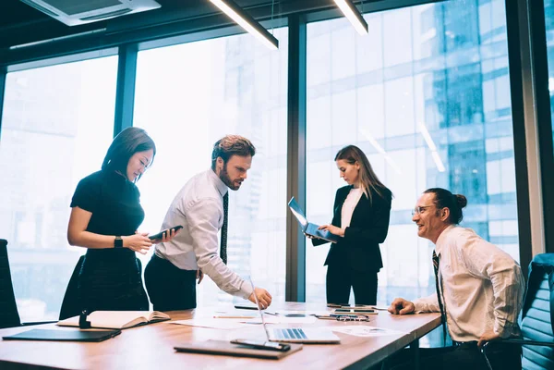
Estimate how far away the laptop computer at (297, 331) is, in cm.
129.5
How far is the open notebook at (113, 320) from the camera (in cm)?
156.3
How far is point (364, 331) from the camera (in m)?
1.53
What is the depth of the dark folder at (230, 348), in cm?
109.4
